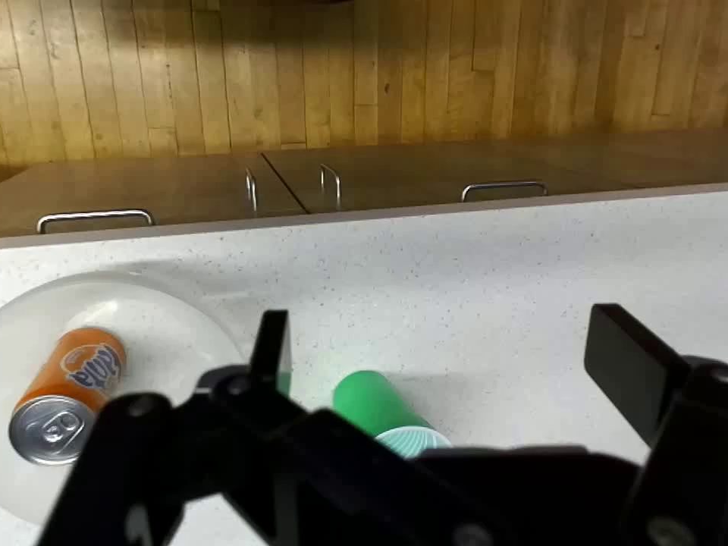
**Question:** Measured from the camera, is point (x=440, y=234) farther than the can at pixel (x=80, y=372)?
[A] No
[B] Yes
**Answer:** B

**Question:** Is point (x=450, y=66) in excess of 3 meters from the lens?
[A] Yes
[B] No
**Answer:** B

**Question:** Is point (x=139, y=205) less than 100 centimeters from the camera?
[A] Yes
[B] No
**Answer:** A

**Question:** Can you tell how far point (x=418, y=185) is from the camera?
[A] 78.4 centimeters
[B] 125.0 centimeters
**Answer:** A

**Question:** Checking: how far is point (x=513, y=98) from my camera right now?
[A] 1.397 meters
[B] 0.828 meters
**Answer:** A

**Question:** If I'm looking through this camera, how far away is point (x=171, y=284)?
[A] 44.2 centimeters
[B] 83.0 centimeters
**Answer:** A

